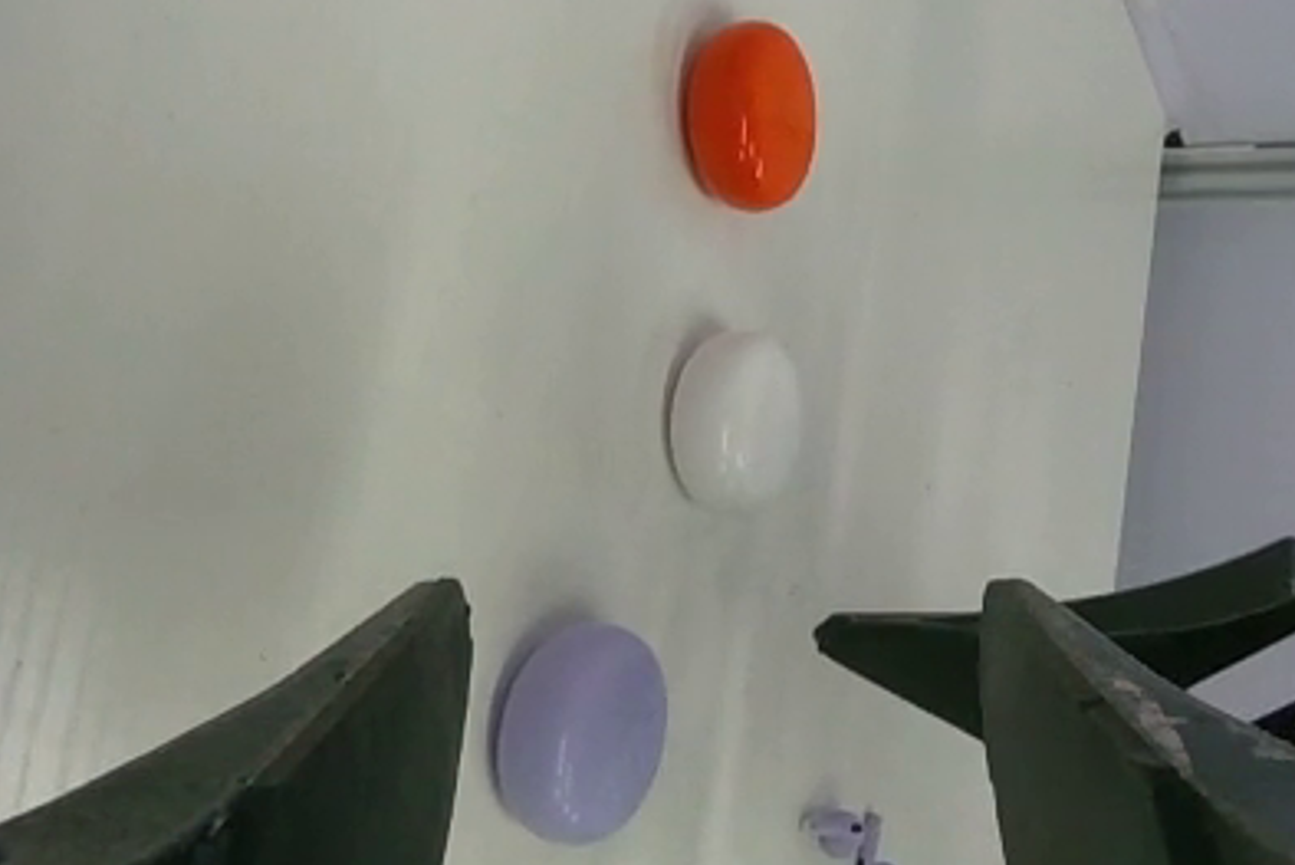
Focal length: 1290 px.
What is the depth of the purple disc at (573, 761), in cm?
27.6
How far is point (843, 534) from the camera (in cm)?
43.9
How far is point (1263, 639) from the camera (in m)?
0.296
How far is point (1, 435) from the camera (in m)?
0.174
